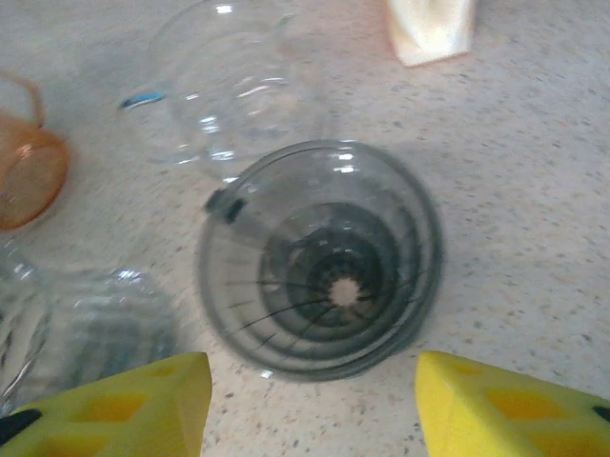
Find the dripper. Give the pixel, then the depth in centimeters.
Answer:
[324,258], 21.9 centimeters

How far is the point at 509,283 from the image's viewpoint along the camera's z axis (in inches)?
8.04

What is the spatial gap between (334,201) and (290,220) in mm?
25

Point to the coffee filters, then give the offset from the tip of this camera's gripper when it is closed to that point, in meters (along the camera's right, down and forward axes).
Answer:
[429, 29], offset (0.085, -0.177, 0.166)

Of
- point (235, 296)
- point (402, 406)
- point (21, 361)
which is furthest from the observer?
point (21, 361)

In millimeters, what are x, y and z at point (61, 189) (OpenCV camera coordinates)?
(-222, -39, 336)

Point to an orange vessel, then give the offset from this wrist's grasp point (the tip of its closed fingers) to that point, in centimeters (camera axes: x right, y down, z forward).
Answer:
(29,172), offset (-26.9, -9.2, 26.3)

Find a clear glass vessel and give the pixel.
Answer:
(218, 87)

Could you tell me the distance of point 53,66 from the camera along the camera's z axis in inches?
16.54

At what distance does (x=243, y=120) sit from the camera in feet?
1.001

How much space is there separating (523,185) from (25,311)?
0.373m

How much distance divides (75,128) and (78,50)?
0.390 feet

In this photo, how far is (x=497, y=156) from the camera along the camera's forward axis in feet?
0.767

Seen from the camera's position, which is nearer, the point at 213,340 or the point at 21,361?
the point at 213,340

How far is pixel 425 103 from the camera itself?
10.37 inches

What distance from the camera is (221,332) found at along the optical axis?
15.2 centimetres

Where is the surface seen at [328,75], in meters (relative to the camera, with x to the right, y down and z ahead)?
(0.018, -0.126, 0.299)

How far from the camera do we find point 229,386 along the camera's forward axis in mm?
226

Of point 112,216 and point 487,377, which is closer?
point 487,377

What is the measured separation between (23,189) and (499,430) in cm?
42.3

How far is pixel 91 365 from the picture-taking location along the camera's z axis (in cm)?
25.8
